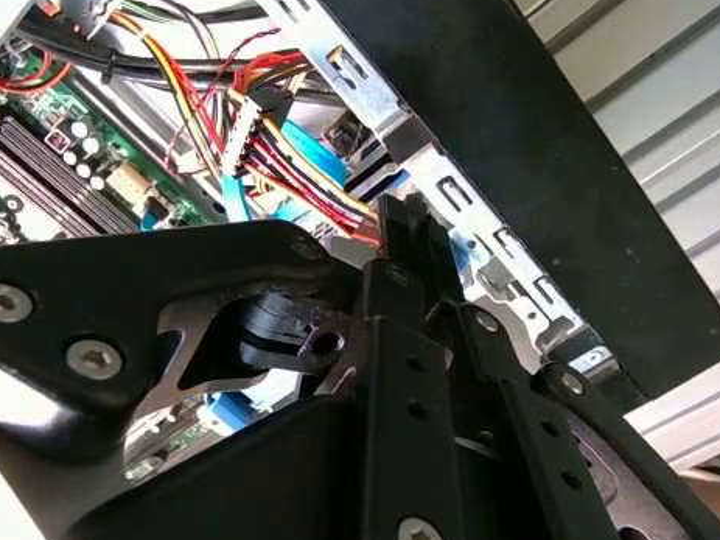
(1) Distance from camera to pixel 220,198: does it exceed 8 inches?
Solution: yes
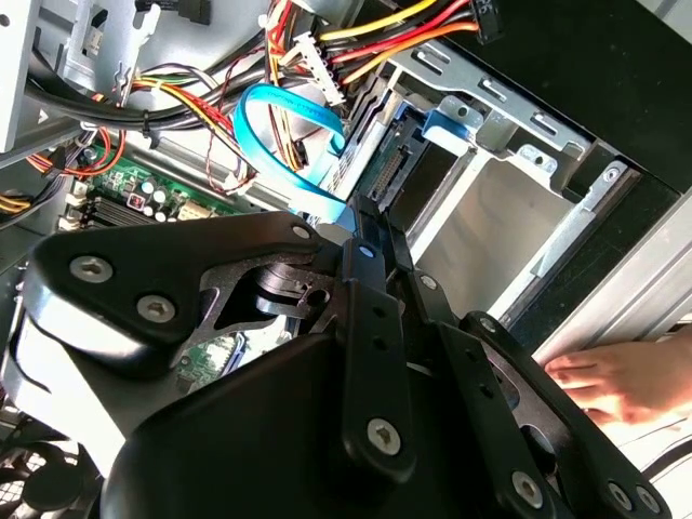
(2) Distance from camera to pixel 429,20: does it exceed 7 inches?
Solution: no
